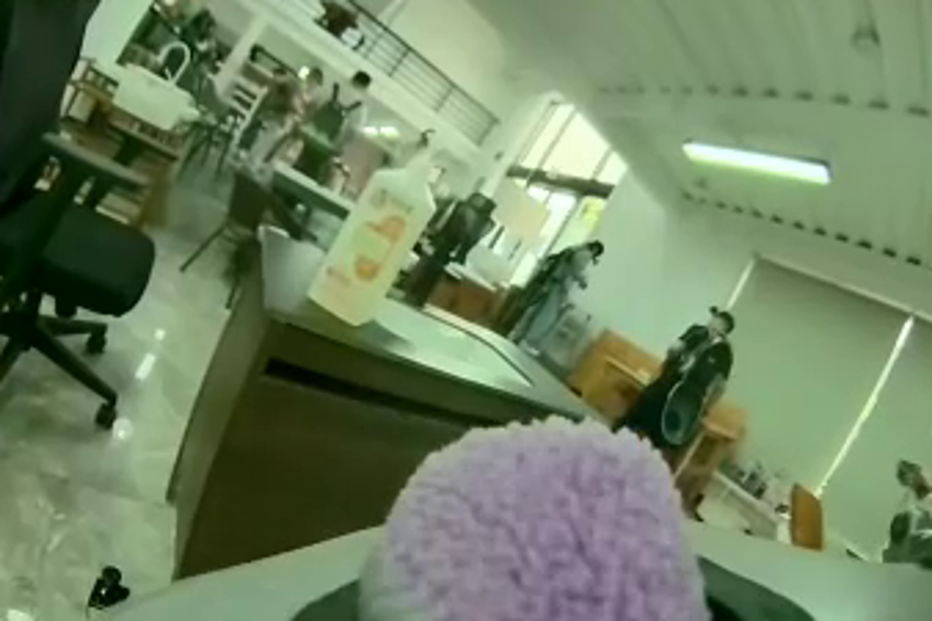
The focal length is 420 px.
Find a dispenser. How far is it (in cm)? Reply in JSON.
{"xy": [362, 247], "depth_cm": 59.7}
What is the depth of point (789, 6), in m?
1.776
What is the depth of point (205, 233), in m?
2.538
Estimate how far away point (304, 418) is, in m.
0.566
